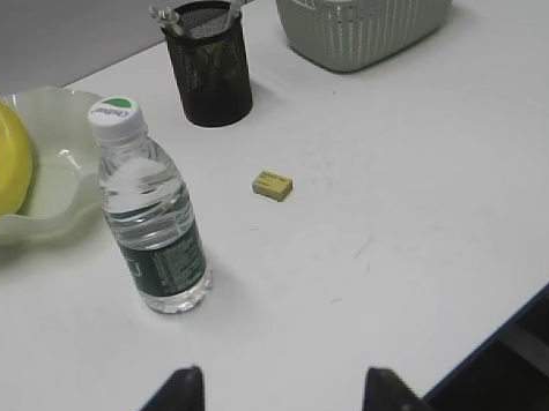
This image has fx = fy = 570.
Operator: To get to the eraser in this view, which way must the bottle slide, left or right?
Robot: right
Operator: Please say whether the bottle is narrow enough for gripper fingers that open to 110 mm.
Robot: Yes
